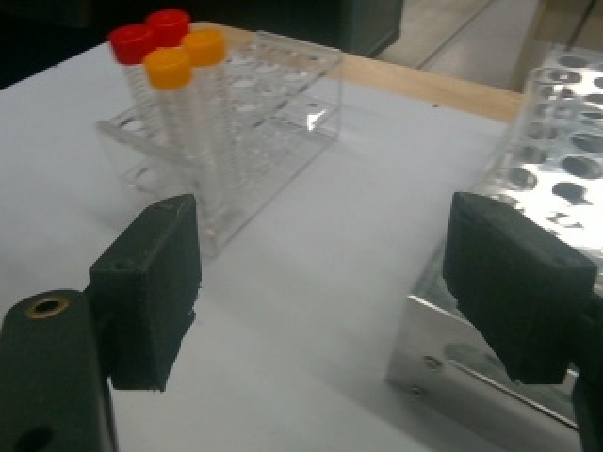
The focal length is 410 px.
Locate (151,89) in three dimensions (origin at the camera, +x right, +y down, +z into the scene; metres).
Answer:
(-0.070, -0.063, 0.188)

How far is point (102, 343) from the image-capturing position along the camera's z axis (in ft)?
0.217

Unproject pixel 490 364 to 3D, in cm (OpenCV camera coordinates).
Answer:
(6.8, 5.0, 14.8)

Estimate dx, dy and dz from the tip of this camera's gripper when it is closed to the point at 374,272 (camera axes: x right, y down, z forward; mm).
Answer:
(37, 21, 136)

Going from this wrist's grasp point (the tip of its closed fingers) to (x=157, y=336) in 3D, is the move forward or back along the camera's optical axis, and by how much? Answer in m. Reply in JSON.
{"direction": "back", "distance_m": 0.040}

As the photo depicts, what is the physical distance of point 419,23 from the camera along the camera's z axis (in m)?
2.300

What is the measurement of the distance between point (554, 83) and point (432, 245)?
0.124m

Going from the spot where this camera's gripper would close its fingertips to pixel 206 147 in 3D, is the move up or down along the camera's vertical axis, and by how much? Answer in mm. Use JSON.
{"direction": "up", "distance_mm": 49}

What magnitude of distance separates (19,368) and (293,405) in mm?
159

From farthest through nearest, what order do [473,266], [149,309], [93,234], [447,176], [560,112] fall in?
[447,176] → [93,234] → [560,112] → [473,266] → [149,309]

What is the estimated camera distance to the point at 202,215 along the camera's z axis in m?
0.236

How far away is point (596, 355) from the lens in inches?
2.62

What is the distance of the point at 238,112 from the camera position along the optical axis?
251 millimetres

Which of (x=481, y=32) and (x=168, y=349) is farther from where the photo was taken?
(x=481, y=32)

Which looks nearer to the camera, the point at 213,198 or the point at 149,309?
the point at 149,309

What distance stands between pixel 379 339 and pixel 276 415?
0.066m

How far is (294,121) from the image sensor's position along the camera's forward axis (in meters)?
0.310

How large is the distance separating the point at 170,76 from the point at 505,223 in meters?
0.154

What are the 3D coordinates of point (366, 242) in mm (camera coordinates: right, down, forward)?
(42, 10, 265)

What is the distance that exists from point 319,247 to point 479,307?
0.575 ft

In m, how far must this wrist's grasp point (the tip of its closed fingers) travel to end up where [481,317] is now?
0.042

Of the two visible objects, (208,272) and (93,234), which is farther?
(93,234)

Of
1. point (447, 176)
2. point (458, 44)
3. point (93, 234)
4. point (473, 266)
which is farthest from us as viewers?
point (458, 44)

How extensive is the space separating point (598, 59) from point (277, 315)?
0.267 metres

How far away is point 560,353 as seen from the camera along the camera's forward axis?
7.5cm

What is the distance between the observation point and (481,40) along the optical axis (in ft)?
7.029

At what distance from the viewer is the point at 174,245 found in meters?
0.084
